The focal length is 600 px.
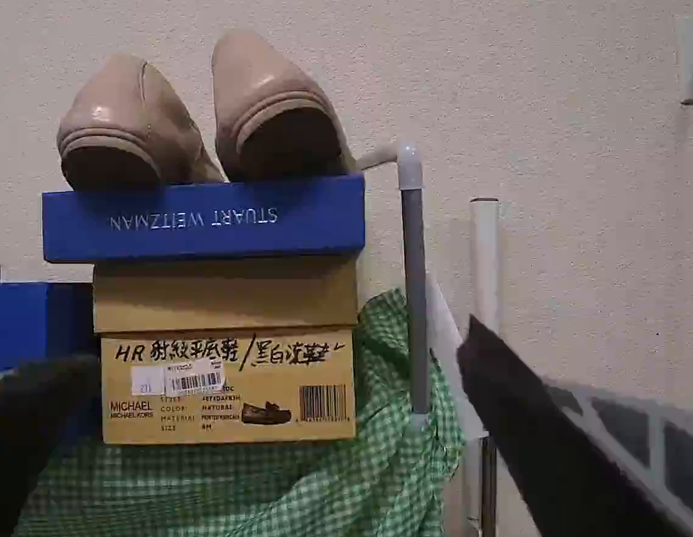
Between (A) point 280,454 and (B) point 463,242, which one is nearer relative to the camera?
(A) point 280,454

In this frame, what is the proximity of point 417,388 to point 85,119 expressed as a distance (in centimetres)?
24.5

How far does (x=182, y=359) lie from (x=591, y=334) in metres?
0.54

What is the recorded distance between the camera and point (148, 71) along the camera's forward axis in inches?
11.38

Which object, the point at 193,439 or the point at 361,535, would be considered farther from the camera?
the point at 361,535

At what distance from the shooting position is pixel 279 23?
25.30 inches

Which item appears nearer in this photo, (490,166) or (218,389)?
(218,389)

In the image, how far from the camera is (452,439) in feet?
1.24

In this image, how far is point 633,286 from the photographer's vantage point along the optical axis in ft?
2.35

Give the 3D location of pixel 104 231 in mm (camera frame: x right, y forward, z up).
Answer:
(-122, 289, 17)

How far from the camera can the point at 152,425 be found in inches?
12.61

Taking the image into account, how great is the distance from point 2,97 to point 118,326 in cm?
44.9

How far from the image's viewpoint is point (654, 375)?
28.60 inches

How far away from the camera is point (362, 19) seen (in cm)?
65.5

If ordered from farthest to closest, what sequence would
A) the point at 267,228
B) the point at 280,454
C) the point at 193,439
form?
the point at 280,454, the point at 193,439, the point at 267,228

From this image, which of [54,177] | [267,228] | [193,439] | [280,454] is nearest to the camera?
[267,228]

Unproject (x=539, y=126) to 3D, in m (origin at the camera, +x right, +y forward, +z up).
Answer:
(0.226, 0.691, 0.162)

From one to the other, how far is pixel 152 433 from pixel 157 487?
44mm

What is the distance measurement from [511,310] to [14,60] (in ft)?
2.08

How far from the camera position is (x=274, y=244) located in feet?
0.95

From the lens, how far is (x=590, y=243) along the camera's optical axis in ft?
2.32

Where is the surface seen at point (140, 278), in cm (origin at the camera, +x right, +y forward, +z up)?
(-11.0, 31.2, -0.6)

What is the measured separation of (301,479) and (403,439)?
0.07m
